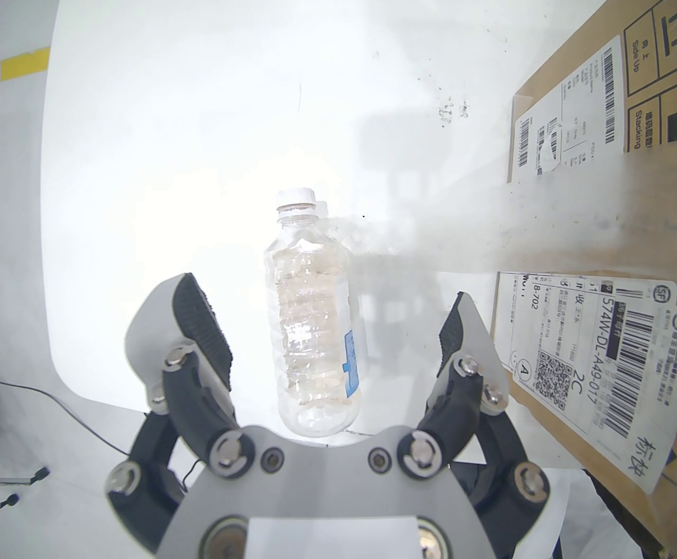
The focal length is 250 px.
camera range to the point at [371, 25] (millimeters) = 196
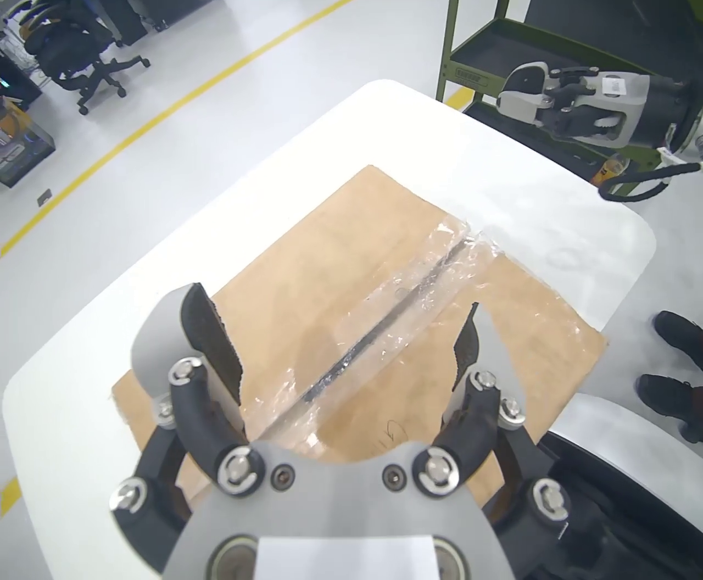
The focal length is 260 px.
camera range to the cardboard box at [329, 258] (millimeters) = 225
